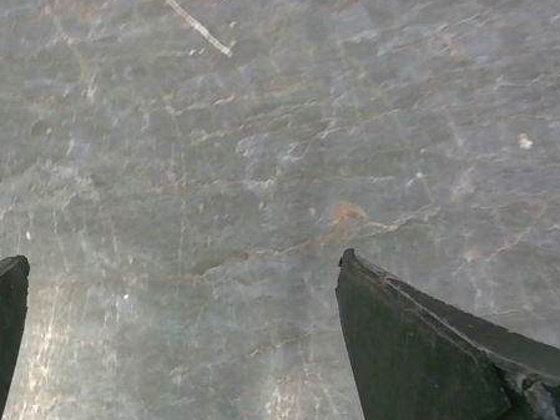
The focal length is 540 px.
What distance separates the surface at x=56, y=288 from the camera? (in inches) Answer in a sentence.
The camera is 13.3 inches from the surface at x=56, y=288.
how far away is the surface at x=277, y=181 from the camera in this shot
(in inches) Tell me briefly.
About 14.2 inches from the camera.
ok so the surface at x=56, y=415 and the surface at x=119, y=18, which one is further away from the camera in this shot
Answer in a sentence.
My answer is the surface at x=119, y=18.
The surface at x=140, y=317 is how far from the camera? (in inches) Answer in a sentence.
The depth is 13.3 inches.
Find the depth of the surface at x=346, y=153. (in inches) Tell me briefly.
About 14.5 inches from the camera.
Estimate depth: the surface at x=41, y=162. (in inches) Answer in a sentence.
I'd say 13.8 inches.
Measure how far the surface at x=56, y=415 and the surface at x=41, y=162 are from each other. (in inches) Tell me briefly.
About 6.6 inches.
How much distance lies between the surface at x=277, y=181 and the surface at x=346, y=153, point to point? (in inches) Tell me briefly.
Around 1.9 inches.
